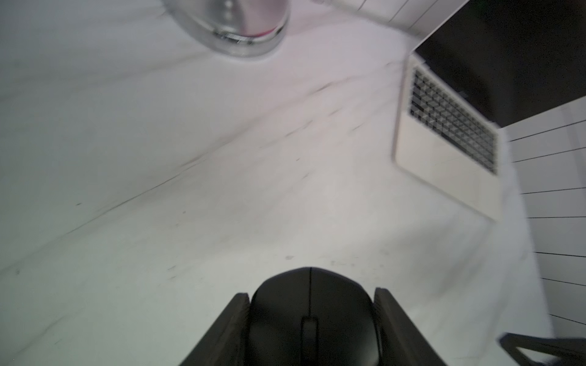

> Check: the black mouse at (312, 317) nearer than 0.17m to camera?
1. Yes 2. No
1
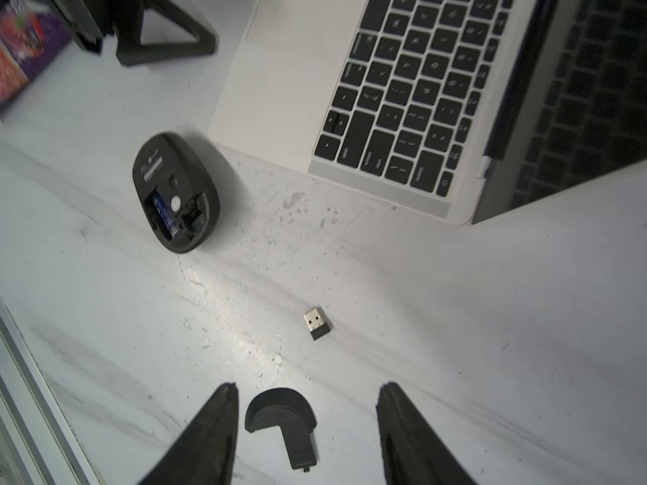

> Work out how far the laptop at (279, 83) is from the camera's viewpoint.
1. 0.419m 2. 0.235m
2
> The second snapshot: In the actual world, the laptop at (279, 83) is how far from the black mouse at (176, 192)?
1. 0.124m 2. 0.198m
1
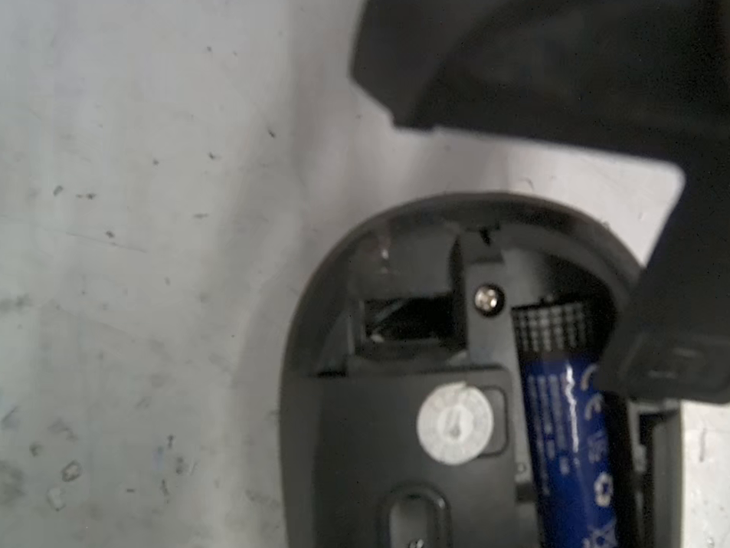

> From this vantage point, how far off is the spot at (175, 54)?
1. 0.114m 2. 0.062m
1
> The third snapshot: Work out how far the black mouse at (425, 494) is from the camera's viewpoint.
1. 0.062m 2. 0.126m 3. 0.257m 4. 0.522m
1
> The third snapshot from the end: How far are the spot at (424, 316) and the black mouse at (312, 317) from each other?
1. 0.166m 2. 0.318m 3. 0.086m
2
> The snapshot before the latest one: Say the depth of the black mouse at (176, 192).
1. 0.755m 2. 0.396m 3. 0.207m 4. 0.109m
3
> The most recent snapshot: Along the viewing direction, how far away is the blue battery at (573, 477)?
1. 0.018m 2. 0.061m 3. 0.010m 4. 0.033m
2
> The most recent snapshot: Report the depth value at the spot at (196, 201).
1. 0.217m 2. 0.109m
2
